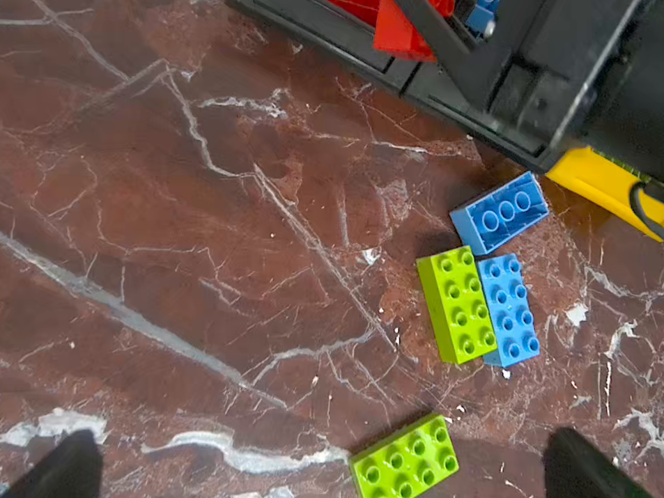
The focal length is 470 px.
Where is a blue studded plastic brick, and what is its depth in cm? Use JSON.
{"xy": [499, 214], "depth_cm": 31.9}
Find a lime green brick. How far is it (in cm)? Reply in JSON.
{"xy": [411, 461], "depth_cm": 27.6}
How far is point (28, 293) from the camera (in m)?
0.236
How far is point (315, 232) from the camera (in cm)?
29.5
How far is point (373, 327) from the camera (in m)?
0.295
